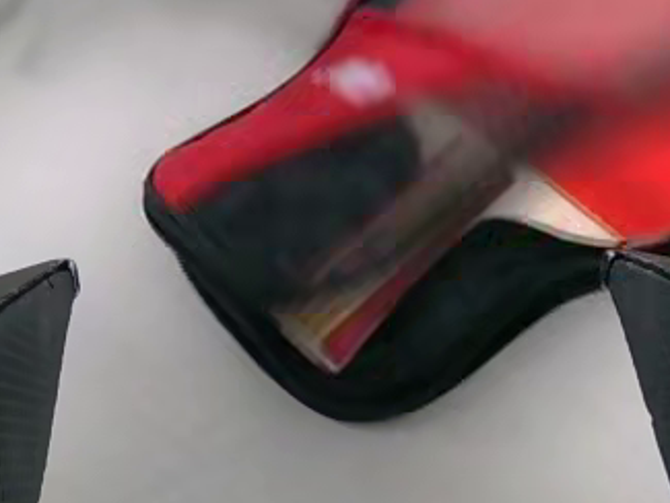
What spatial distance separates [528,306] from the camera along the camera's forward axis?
0.954 ft

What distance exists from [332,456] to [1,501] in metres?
0.194

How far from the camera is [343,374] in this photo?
0.271m

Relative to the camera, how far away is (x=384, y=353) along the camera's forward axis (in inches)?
10.86

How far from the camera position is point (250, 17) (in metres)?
0.325

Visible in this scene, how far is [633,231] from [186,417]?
0.560 feet

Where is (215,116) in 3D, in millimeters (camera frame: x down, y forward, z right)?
(-51, 305, -45)

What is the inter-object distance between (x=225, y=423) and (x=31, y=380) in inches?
7.14

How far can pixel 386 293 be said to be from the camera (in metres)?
0.271

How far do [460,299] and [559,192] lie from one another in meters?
0.057

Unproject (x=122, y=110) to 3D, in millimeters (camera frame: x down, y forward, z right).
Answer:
(-54, 301, -80)

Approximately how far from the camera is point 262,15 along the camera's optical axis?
0.326 metres

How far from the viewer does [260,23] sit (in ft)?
1.064

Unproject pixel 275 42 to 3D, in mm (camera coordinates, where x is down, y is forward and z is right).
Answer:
(-84, 321, -24)

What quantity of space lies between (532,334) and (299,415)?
8.5 centimetres

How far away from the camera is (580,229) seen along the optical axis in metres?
0.301

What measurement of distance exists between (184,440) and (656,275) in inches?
7.44

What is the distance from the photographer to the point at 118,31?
1.034 ft
